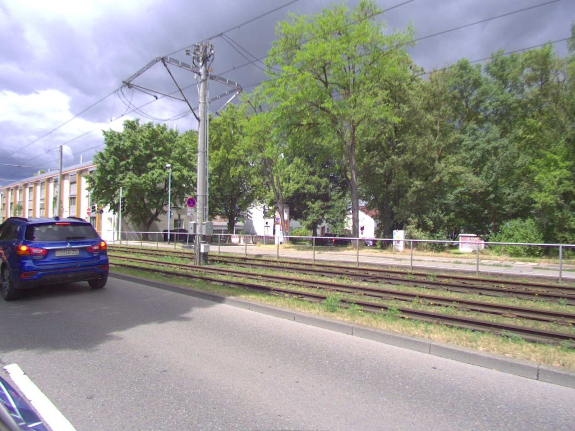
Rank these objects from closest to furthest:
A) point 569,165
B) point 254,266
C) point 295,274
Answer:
1. point 295,274
2. point 254,266
3. point 569,165

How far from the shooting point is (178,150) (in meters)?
37.1

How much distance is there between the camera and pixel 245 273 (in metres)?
12.0

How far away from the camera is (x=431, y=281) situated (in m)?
10.3

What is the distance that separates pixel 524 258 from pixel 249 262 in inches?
510

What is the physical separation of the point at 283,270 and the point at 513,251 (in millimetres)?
14257

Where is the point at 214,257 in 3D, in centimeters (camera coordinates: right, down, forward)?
(-344, 194, 1695)

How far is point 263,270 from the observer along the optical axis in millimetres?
12553

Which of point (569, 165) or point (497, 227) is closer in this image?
point (569, 165)

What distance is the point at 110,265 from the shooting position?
716 centimetres

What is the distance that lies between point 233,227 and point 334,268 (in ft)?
123

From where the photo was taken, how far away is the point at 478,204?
74.7ft

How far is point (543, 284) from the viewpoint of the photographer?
8.78 meters

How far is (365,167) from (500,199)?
12496 mm

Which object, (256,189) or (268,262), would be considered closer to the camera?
(268,262)

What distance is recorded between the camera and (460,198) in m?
22.3

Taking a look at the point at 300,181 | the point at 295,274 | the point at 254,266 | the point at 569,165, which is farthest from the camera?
the point at 300,181

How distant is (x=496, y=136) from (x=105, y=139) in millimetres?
32449

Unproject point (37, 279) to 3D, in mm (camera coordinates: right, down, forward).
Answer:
(-4301, 1076, 6198)

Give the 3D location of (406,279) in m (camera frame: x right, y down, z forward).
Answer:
(3.34, 1.74, 10.05)

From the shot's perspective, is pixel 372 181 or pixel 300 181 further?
pixel 372 181

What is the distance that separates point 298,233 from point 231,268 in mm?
46929

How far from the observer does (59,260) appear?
641 centimetres
